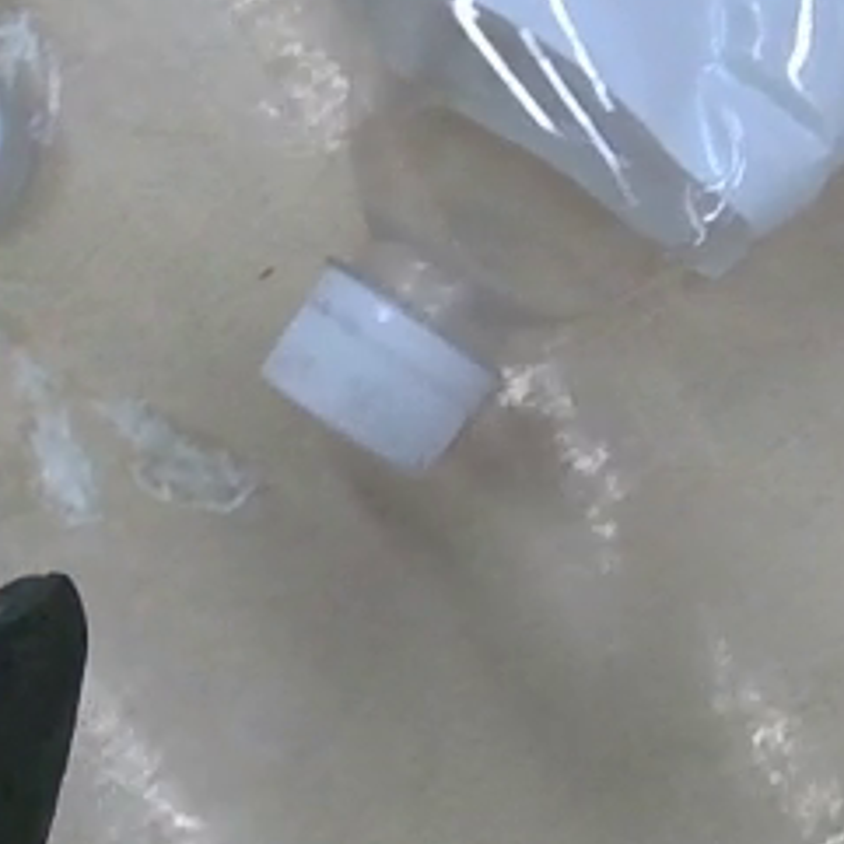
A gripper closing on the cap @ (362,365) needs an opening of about 2.0 centimetres.
